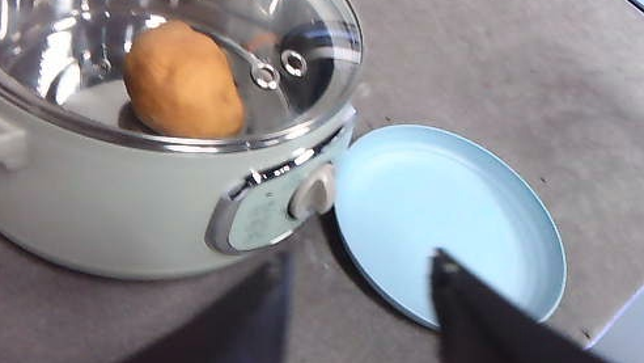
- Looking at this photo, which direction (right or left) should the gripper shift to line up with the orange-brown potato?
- Left.
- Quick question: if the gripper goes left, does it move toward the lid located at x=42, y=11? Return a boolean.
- True
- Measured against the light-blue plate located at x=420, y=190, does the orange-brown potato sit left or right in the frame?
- Left.
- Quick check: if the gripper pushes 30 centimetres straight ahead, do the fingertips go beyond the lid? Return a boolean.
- True
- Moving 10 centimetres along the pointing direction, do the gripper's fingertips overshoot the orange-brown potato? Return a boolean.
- False
